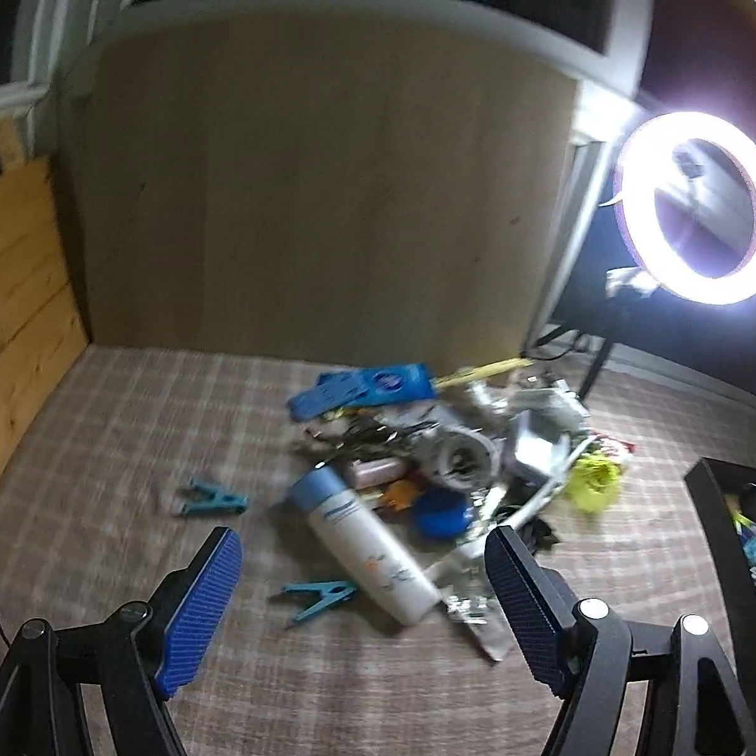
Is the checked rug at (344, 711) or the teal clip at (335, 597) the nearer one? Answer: checked rug
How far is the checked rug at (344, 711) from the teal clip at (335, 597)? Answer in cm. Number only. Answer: 8.6
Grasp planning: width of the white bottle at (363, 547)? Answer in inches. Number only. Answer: 1.8
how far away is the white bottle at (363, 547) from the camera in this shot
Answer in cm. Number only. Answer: 27.5
